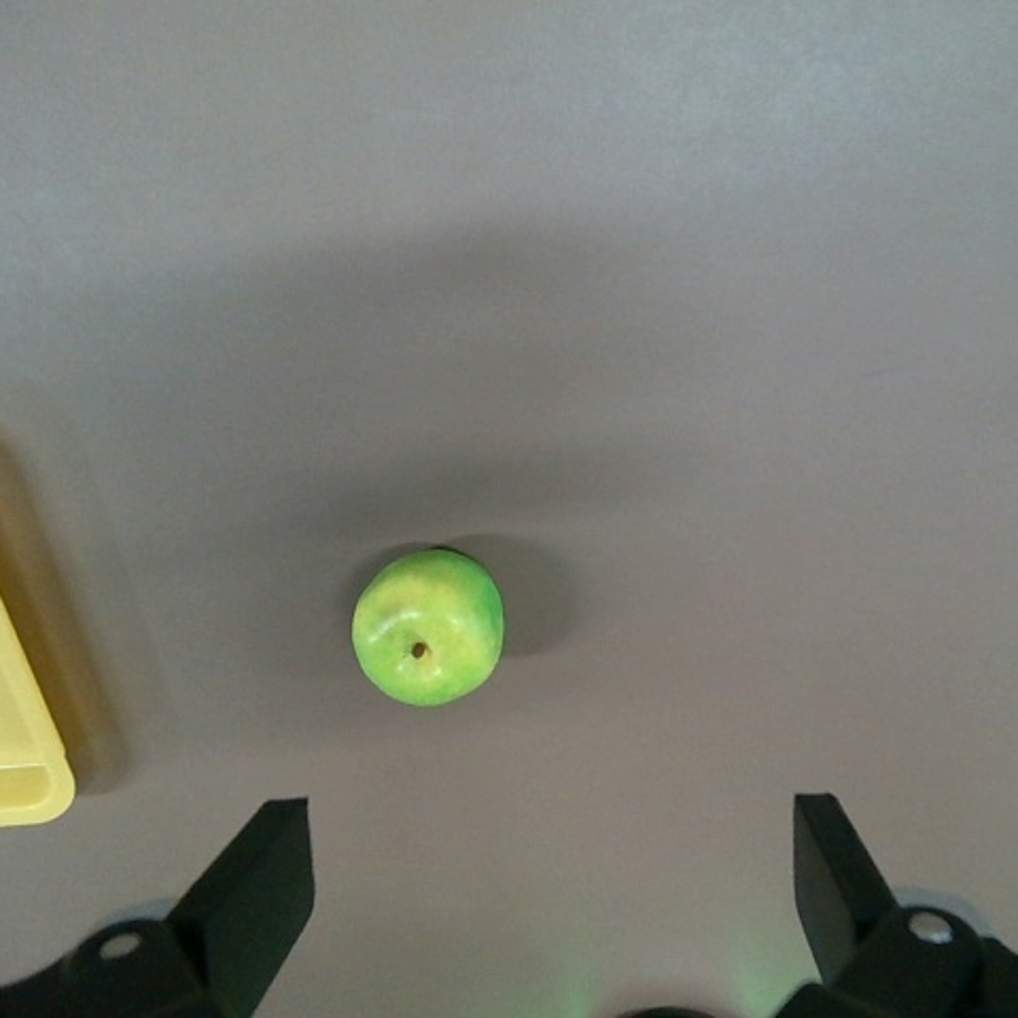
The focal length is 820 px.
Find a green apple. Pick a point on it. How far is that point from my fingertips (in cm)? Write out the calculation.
Where the fingertips would meet: at (553, 811), depth ≈ 16.4 cm
Green apple: at (429, 613), depth ≈ 41.5 cm
Forward = object depth - fingertip depth = 41.5 - 16.4 = 25.1 cm
Right of the fingertips ≈ -7.9 cm
Down from the fingertips ≈ -0.8 cm
Straight-line distance = √(forward² + right² + down²) = √(25.1² + (-7.9)² + (-0.8)²) = 26.3 cm
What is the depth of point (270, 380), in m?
0.436
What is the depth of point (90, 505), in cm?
46.6
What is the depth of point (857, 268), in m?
0.410
